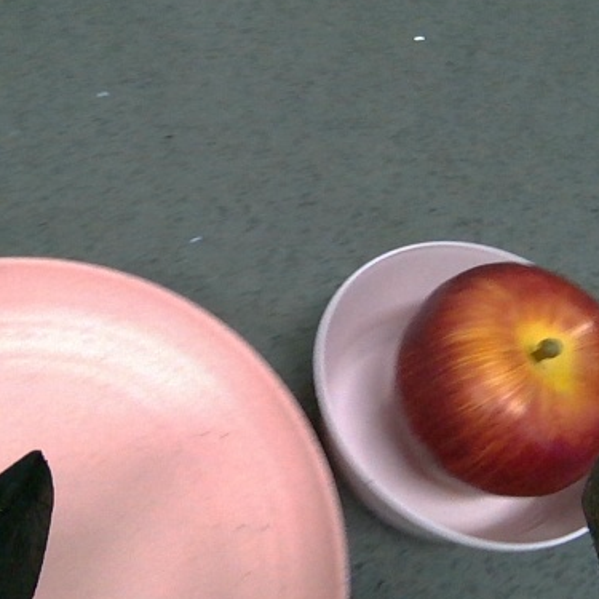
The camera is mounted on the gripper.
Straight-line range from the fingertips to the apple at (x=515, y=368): 11.6 centimetres.
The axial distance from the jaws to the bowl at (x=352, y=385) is 13.3 centimetres.
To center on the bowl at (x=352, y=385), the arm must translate right.
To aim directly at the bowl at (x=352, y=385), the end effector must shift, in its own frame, down.
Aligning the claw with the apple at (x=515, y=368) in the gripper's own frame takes 7.0 centimetres right and 3.1 centimetres down.
